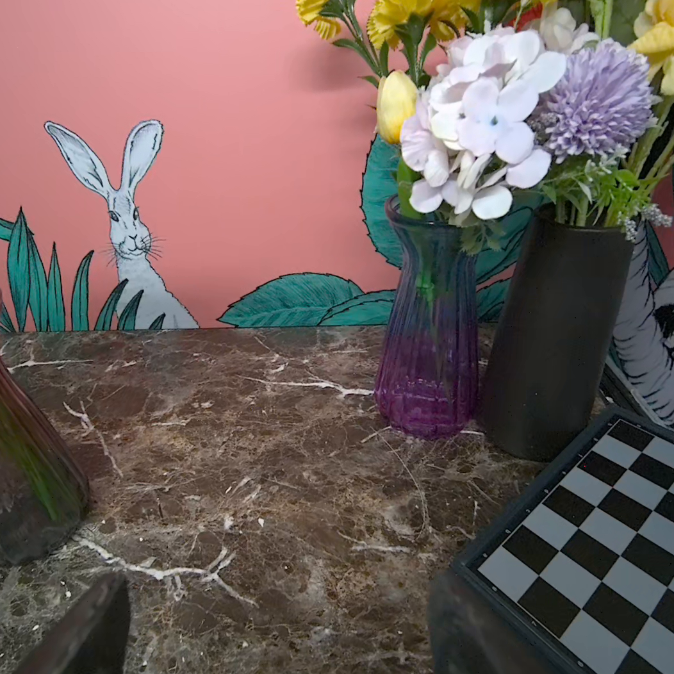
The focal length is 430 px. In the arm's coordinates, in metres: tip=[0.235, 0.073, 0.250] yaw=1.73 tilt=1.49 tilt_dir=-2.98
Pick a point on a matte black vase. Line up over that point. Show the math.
Matte black vase: pixel (568, 284)
Where the gripper would land: below the picture
Error right in the picture ≈ 0.225 m
Error up in the picture ≈ 0.258 m
Picture right, in the arm's axes = (cos(yaw), sin(yaw)) = (cos(1.73), sin(1.73)) = (-0.159, 0.987)
Picture up, in the arm's axes = (-sin(yaw), cos(yaw)) = (-0.987, -0.159)
Move = error right * picture right + error up * picture up = 0.225 * (-0.159, 0.987) + 0.258 * (-0.987, -0.159) = (-0.290, 0.181) m
Goal = tip + move = (0.235, 0.073) + (-0.290, 0.181) = (-0.055, 0.254) m
Length of the move = sqrt((-0.290)^2 + 0.181^2) = 0.342 m
Already lined up (within 0.02 m)? 0.342 >= 0.02, so no
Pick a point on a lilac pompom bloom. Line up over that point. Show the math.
Lilac pompom bloom: pixel (594, 116)
Where the gripper would land: below the picture
Error right in the picture ≈ 0.182 m
Error up in the picture ≈ 0.210 m
Picture right, in the arm's axes = (cos(yaw), sin(yaw)) = (cos(1.73), sin(1.73)) = (-0.159, 0.987)
Picture up, in the arm's axes = (-sin(yaw), cos(yaw)) = (-0.987, -0.159)
Move = error right * picture right + error up * picture up = 0.182 * (-0.159, 0.987) + 0.210 * (-0.987, -0.159) = (-0.236, 0.146) m
Goal = tip + move = (0.235, 0.073) + (-0.236, 0.146) = (-0.001, 0.219) m
Length of the move = sqrt((-0.236)^2 + 0.146^2) = 0.278 m
Already lined up (within 0.02 m)? 0.278 >= 0.02, so no
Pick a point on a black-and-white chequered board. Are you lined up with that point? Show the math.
Black-and-white chequered board: pixel (623, 562)
Where the gripper would land: below the picture
Error right in the picture ≈ 0.225 m
Error up in the picture ≈ 0.129 m
Picture right, in the arm's axes = (cos(yaw), sin(yaw)) = (cos(1.73), sin(1.73)) = (-0.159, 0.987)
Picture up, in the arm's axes = (-sin(yaw), cos(yaw)) = (-0.987, -0.159)
Move = error right * picture right + error up * picture up = 0.225 * (-0.159, 0.987) + 0.129 * (-0.987, -0.159) = (-0.163, 0.202) m
Goal = tip + move = (0.235, 0.073) + (-0.163, 0.202) = (0.072, 0.275) m
Length of the move = sqrt((-0.163)^2 + 0.202^2) = 0.260 m
Lined up (within 0.02 m)? 0.260 >= 0.02, so no
